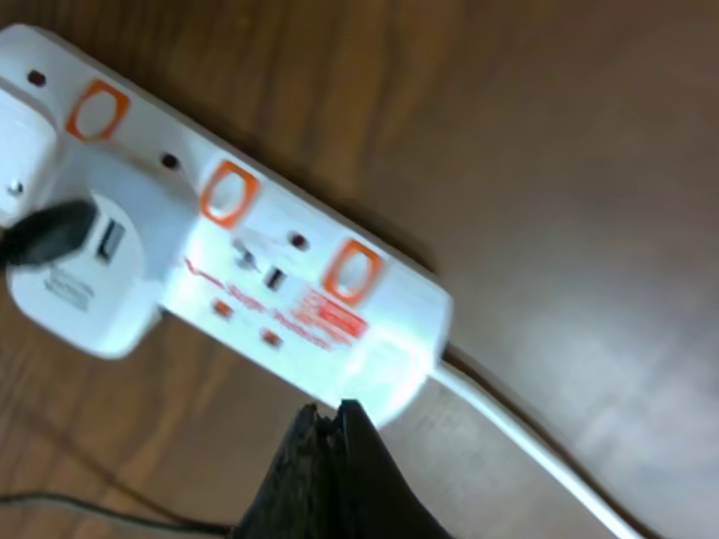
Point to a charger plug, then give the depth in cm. <51, 241>, 12.7 cm
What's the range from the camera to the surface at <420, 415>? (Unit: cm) 22.4
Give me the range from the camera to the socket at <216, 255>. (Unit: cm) 17.9
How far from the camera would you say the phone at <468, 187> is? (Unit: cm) Not in this picture.
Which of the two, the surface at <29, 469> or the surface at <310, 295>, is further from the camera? surface at <29, 469>
